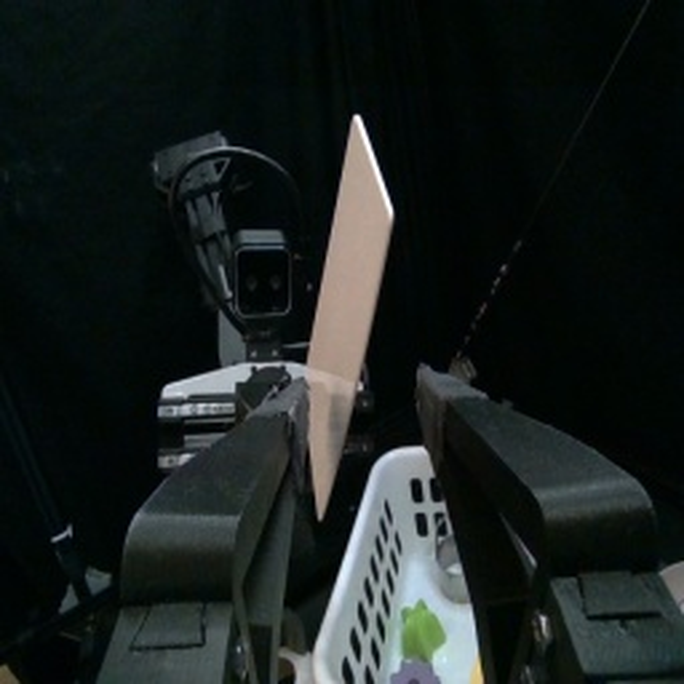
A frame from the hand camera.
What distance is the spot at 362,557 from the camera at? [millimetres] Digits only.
417
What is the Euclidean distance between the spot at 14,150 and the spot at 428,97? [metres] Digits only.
0.650
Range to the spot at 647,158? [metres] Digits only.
0.486
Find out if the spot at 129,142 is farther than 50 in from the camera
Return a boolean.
false
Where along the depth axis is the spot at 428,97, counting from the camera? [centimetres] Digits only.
75.0
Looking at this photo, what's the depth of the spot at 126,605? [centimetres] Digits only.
7.0
